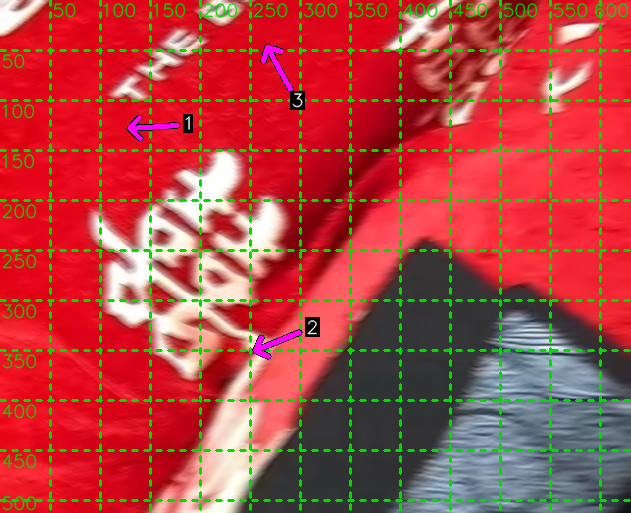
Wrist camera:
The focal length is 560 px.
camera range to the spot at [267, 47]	51 centimetres
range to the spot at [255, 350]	52 centimetres
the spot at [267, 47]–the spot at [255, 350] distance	29 centimetres
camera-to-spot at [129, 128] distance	52 centimetres
